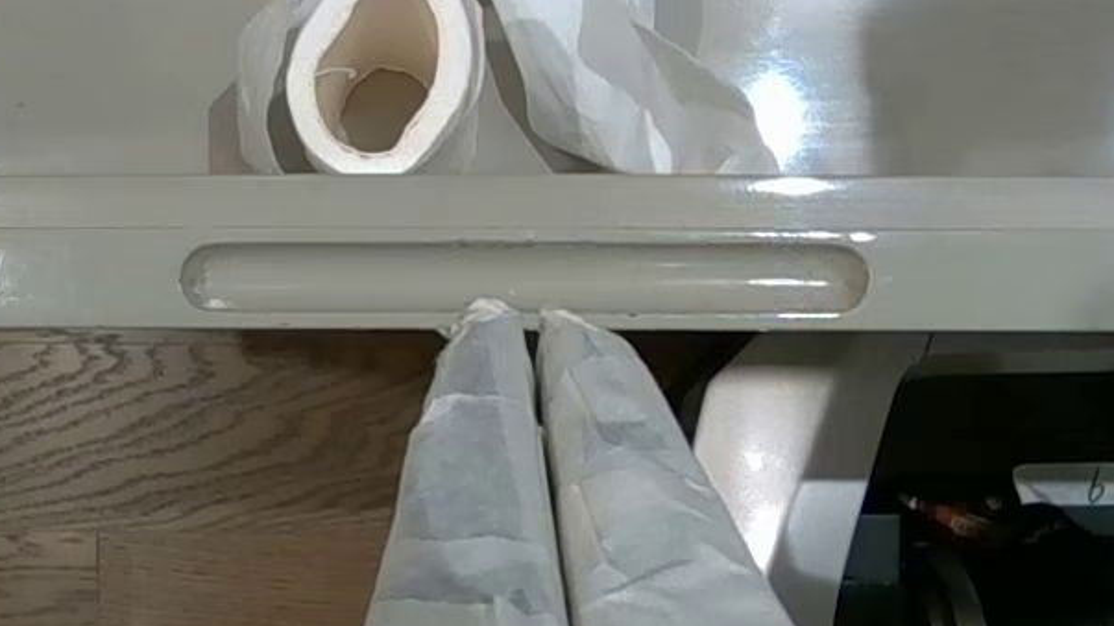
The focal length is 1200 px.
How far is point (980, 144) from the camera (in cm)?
42.1
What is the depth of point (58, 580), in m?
0.838
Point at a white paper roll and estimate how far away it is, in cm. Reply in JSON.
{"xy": [390, 48], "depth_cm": 34.1}
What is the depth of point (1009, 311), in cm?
21.5
